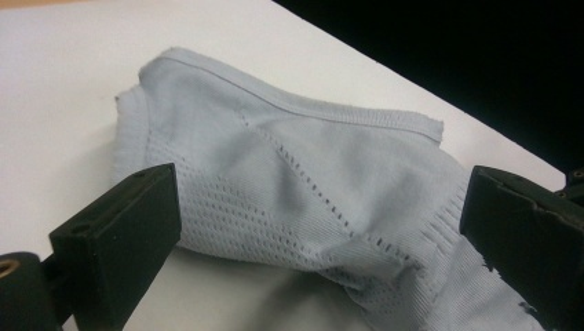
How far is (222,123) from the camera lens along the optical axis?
16.5 cm

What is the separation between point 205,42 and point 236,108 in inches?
7.26

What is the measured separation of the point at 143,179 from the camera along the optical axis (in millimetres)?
79

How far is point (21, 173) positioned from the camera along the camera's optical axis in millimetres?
168

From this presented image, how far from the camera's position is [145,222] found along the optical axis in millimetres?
73

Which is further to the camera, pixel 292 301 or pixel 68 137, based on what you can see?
pixel 68 137

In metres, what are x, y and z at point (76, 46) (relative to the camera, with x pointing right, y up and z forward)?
(-0.185, 0.103, 0.255)

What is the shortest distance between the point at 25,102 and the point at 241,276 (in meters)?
0.19

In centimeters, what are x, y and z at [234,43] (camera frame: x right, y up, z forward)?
(-6.2, 13.5, 33.0)

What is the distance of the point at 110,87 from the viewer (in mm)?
233

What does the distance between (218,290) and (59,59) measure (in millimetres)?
226

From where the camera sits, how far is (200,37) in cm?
31.8

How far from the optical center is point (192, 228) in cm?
13.2

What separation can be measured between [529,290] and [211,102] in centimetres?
15.4

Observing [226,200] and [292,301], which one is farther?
[292,301]

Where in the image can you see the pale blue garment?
(289, 181)

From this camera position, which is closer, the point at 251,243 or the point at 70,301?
the point at 70,301

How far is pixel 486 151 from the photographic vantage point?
321mm
